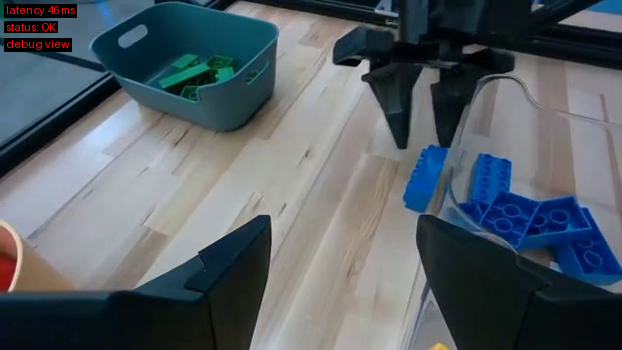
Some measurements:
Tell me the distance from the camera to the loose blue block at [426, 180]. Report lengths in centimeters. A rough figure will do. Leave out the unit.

30

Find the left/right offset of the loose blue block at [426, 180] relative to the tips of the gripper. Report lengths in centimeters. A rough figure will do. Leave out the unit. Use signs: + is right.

10

